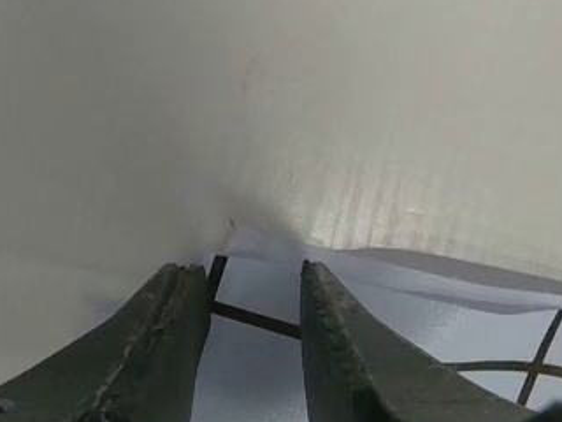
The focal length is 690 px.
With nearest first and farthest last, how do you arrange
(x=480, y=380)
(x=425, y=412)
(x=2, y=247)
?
(x=425, y=412), (x=2, y=247), (x=480, y=380)

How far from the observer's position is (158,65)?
0.144m

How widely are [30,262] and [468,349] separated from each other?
10.3 cm

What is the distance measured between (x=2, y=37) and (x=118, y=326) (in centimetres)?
7.2

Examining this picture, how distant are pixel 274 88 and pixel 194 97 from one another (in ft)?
0.058

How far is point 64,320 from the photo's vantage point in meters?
0.151

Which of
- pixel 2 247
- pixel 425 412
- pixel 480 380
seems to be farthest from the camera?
pixel 480 380

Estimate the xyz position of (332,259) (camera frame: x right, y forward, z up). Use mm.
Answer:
(12, 159, -11)

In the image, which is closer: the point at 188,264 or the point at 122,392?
the point at 122,392

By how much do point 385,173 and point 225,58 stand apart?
4.4cm

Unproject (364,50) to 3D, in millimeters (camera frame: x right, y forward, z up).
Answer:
(18, 151, 35)

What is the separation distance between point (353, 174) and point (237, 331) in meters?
0.044

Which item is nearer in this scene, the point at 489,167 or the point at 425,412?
the point at 425,412

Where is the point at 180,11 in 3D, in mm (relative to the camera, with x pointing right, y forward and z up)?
(-21, 143, 42)

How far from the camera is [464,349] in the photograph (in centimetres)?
16.7

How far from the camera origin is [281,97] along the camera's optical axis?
5.90 inches

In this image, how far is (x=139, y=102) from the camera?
0.145m

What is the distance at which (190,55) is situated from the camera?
0.145 meters

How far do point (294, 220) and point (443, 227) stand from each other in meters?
0.035

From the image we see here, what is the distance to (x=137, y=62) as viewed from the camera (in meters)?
0.143

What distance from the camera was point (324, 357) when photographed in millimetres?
98

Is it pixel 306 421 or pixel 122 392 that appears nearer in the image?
pixel 122 392

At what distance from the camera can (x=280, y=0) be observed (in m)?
0.146
